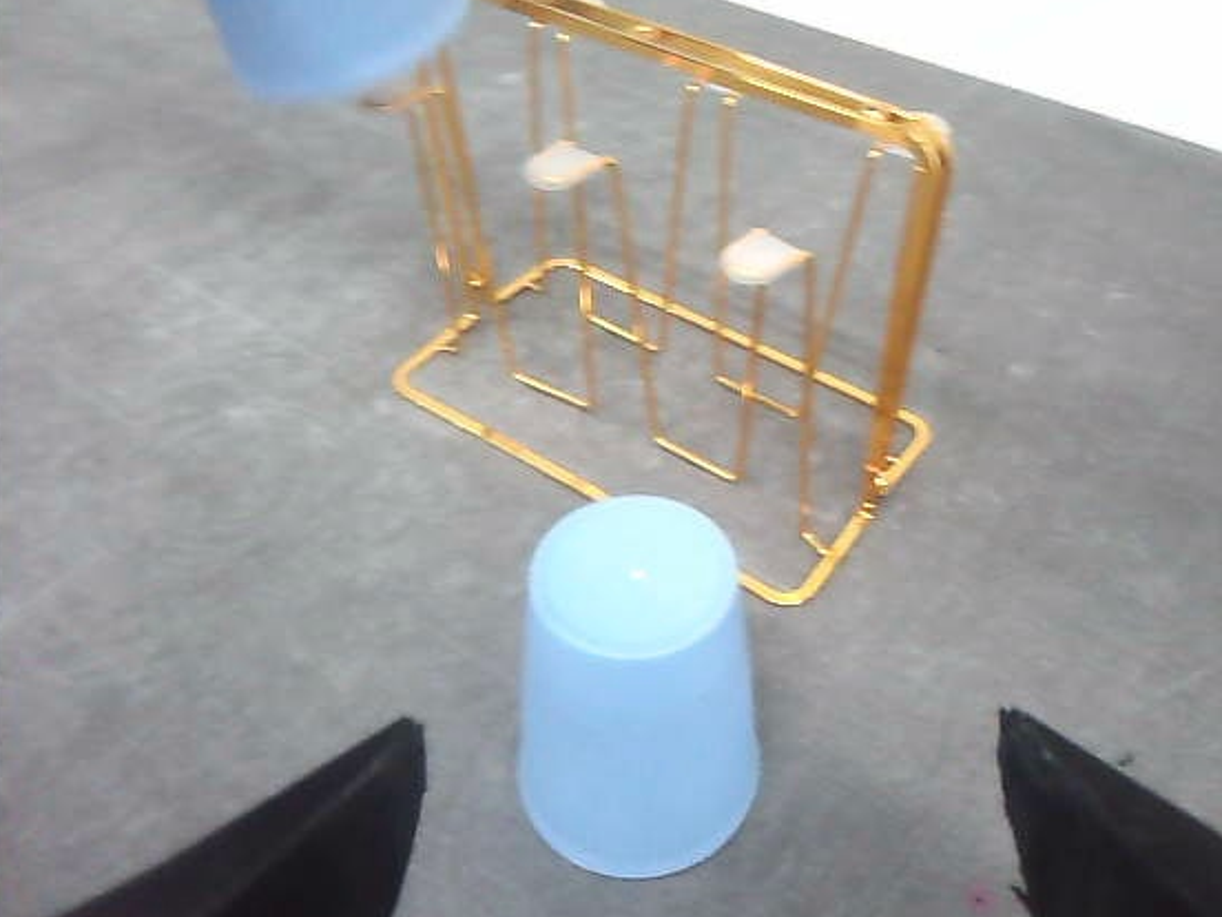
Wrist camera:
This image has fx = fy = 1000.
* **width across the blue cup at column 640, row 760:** 66 millimetres.
